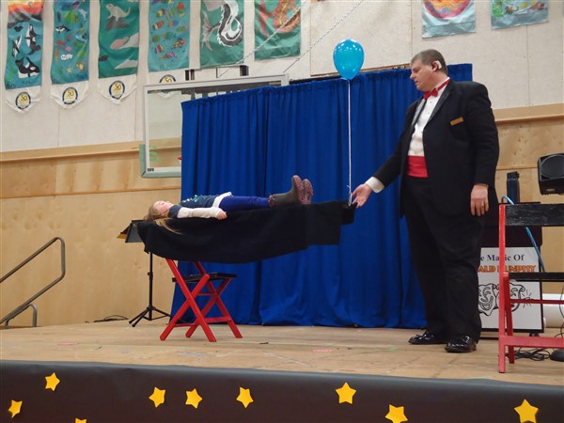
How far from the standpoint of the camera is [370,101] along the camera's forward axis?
5.39 metres

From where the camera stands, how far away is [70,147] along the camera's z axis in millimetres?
8023

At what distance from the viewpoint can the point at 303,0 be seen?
7008 mm

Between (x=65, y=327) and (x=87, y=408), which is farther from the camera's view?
(x=65, y=327)

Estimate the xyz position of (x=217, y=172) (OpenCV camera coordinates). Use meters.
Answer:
(-0.61, -0.37, 6.04)

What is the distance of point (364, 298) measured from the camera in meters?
5.27

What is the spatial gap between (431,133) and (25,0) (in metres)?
6.99

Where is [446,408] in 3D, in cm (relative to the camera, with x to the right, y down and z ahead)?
(55, 66, 212)

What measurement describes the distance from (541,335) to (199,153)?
11.2 ft

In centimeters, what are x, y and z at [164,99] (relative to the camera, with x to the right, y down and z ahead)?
(-127, -122, 684)

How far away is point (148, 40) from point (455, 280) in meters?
5.68

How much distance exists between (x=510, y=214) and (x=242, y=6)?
5.29 metres

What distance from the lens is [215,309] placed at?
19.1ft

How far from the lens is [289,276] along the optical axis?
5.56m

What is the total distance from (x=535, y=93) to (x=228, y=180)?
301 cm

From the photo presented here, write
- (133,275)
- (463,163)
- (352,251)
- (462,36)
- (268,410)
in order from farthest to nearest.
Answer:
1. (133,275)
2. (462,36)
3. (352,251)
4. (463,163)
5. (268,410)

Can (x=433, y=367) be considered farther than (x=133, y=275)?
No

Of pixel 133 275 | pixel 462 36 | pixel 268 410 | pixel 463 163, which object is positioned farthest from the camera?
pixel 133 275

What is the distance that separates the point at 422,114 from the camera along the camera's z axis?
3613mm

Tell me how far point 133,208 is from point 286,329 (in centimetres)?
328

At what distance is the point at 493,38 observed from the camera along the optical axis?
20.3ft

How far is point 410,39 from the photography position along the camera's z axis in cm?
654

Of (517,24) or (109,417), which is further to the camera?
(517,24)
